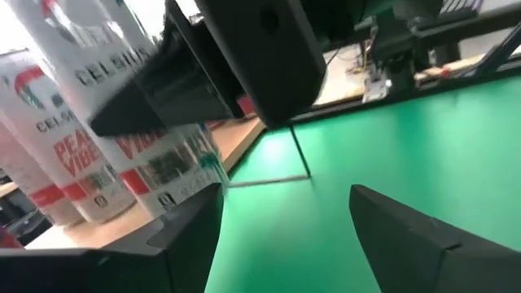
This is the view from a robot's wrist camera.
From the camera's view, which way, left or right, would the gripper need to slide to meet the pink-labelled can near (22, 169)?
left

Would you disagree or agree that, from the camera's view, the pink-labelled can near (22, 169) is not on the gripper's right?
agree

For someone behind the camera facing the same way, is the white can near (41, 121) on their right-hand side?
no

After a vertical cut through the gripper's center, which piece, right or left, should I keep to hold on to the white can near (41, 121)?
left

